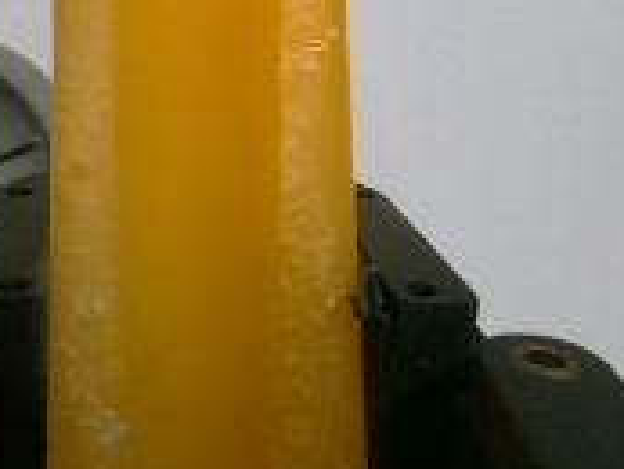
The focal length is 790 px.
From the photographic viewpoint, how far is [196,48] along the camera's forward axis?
8.5 centimetres

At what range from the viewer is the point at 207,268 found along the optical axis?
8.1cm

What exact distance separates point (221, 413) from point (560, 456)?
30mm

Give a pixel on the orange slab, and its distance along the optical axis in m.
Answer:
[203,275], 0.081 m

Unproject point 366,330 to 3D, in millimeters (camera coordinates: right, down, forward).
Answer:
(5, 10, 86)

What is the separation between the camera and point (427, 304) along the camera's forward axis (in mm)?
82

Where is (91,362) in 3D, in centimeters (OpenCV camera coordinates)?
(-2.2, 1.3, 7.7)

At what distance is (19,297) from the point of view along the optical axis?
0.077 meters

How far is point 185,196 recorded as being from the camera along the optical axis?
0.082 meters

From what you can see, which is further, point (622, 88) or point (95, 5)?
point (622, 88)

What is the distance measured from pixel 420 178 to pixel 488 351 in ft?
0.602

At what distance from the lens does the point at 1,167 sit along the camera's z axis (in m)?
0.171

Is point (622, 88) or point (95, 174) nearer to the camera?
point (95, 174)

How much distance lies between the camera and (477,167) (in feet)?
0.897

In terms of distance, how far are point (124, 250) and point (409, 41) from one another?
0.215m

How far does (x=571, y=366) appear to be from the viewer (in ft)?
0.271
